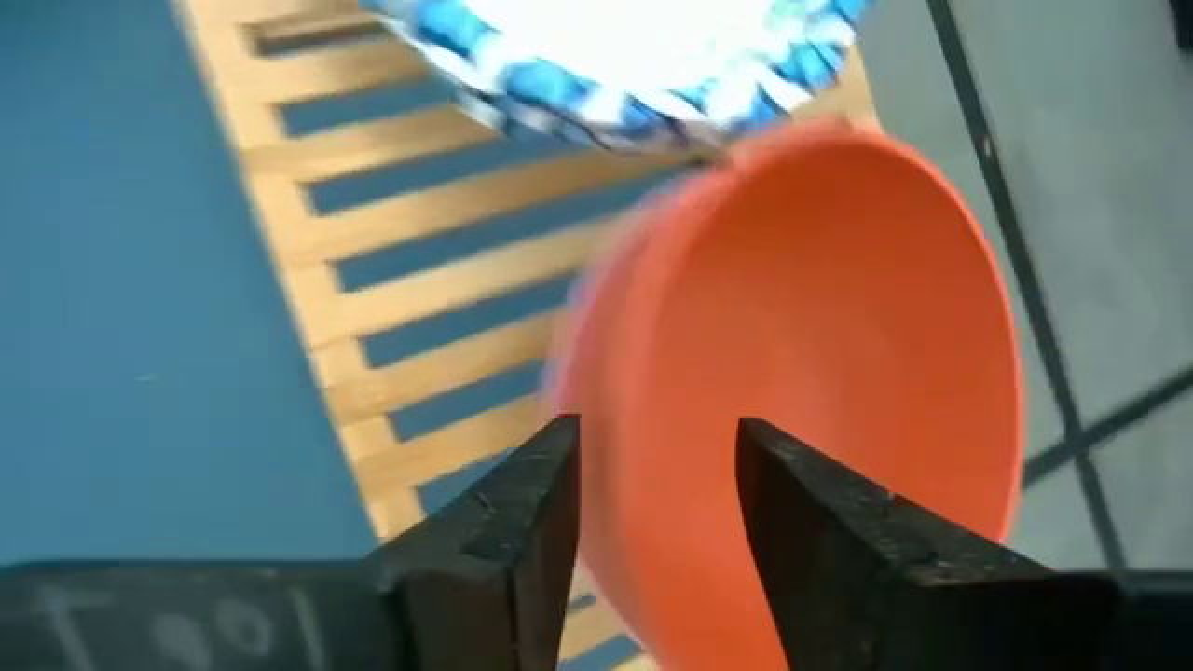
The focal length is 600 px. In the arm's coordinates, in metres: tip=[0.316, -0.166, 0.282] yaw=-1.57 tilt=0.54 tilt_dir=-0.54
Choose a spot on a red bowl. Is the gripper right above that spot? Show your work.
Red bowl: at (839, 317)
Spot straight below the gripper: (492, 410)
Error right in the image ≈ 0.089 m
Error up in the image ≈ 0.034 m
Image right, in the arm's axes = (cos(yaw), sin(yaw)) = (cos(-1.57), sin(-1.57)) = (0.001, -1.000)
Image up, in the arm's axes = (-sin(yaw), cos(yaw)) = (1.000, 0.001)
Move = error right × image right + error up × image up = 0.089 × (0.001, -1.000) + 0.034 × (1.000, 0.001) = (0.034, -0.089) m
Goal = tip + move = (0.316, -0.166) + (0.034, -0.089) = (0.350, -0.255) m
Distance to move = √(0.034² + (-0.089)²) = 0.095 m
Lined up (within 0.02 m)? 0.095 ≥ 0.02, so no
